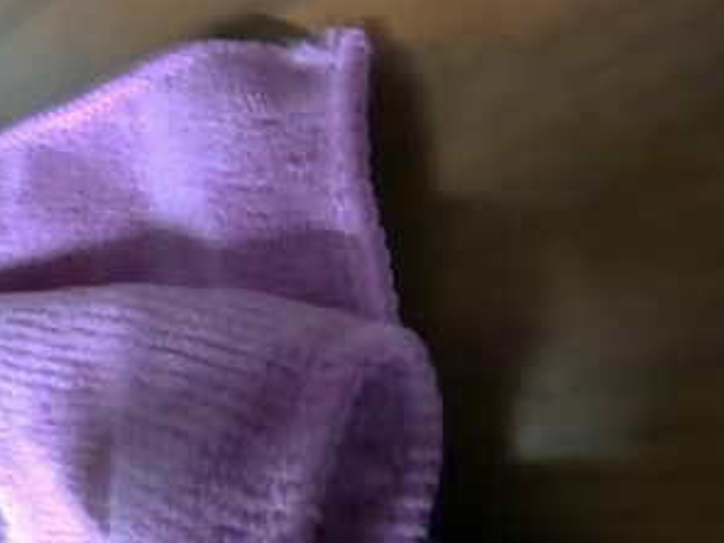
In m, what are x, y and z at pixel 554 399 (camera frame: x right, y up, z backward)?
(0.020, -0.014, -0.092)

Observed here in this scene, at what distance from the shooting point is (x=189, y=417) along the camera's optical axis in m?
0.09

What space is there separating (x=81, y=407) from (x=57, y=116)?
0.06 metres

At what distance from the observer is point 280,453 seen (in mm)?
90

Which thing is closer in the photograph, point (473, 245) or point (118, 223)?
point (473, 245)

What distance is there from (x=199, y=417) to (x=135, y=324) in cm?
1.9

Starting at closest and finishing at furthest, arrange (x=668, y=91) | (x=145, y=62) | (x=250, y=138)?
(x=668, y=91) → (x=250, y=138) → (x=145, y=62)

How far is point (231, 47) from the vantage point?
118 mm

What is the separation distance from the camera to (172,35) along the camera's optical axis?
129mm

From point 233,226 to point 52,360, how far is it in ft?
0.11

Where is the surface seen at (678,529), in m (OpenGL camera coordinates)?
(0.030, -0.025, -0.085)

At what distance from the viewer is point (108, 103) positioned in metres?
0.13

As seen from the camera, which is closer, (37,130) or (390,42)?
(390,42)

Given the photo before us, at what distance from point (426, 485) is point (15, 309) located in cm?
7.3

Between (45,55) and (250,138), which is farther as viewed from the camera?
(45,55)

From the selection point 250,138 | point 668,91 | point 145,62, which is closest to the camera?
point 668,91

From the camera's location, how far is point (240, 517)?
9.0cm

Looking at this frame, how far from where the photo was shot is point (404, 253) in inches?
4.07

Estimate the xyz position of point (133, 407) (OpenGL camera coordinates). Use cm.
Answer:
(-2.9, -1.8, -9.9)

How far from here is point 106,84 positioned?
138mm

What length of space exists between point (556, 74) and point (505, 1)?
0.01m

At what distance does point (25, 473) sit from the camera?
114 millimetres

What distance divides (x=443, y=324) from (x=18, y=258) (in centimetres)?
8.8
